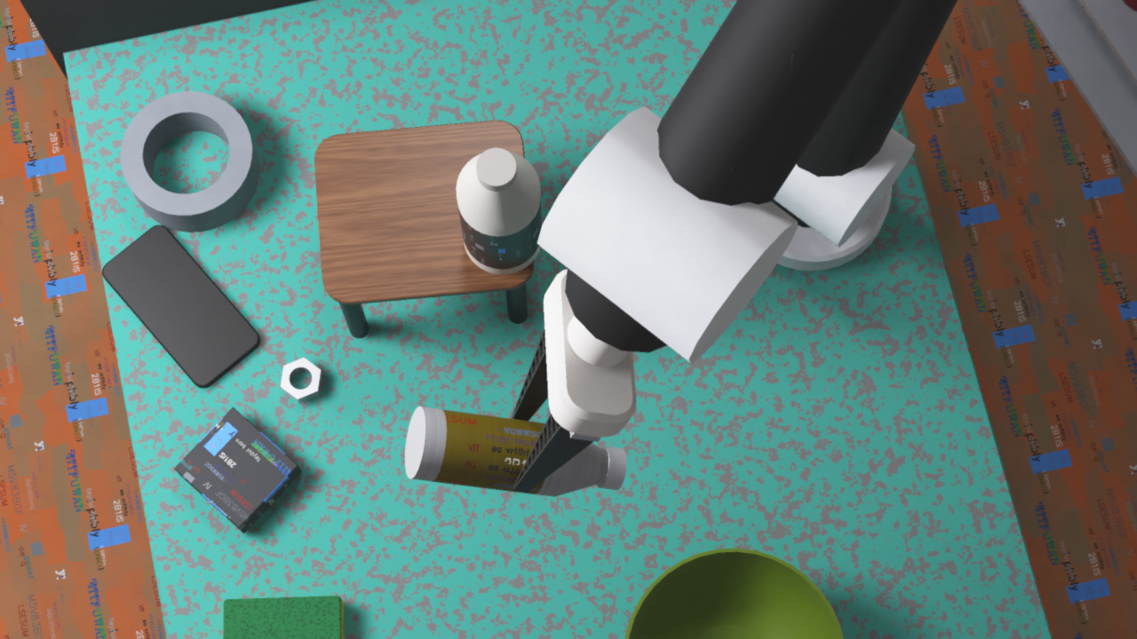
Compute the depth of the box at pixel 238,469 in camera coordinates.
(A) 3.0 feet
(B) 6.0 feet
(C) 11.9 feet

(B) 6.0 feet

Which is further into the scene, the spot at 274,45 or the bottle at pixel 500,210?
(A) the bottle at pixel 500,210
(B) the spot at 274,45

(B) the spot at 274,45

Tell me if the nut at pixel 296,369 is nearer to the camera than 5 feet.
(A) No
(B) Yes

(A) No

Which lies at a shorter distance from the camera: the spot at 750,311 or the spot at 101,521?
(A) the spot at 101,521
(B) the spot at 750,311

(B) the spot at 750,311

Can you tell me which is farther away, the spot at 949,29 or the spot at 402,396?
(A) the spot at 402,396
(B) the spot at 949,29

(B) the spot at 949,29

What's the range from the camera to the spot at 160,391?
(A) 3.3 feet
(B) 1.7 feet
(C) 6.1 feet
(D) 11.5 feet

(C) 6.1 feet

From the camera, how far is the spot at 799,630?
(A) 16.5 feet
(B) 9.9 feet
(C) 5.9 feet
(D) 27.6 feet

(C) 5.9 feet

